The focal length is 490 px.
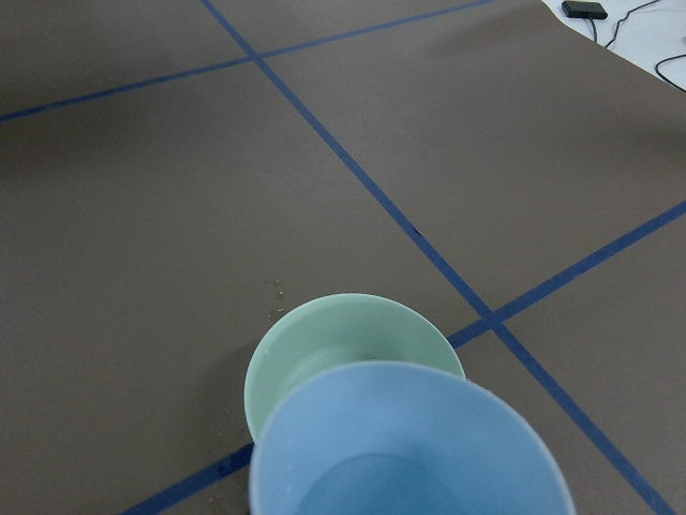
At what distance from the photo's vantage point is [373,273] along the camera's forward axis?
0.369 metres

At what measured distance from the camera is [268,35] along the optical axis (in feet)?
1.923

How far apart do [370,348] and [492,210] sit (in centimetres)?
18.0

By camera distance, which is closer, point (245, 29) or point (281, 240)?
point (281, 240)

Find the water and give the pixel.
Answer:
[381,488]

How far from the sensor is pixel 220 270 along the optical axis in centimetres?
36.3

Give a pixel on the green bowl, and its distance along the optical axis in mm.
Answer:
(323, 343), 310 mm

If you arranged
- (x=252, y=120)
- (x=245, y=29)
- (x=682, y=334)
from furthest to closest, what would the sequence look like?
1. (x=245, y=29)
2. (x=252, y=120)
3. (x=682, y=334)

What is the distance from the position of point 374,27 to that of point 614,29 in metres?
0.490

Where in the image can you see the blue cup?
(407, 430)

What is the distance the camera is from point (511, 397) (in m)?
0.313

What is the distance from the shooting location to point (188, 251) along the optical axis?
37.2 centimetres

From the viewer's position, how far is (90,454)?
27.6 centimetres

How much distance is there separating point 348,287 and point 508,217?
0.156m

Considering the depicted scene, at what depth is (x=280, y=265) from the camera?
36.9 cm

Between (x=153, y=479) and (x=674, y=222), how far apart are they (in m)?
0.444

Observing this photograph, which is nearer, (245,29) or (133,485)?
(133,485)

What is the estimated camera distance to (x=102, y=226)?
1.257 feet

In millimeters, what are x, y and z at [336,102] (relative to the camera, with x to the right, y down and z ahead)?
(-7, -157, 507)

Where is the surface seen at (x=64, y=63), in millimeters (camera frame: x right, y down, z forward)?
(-297, -204, 525)
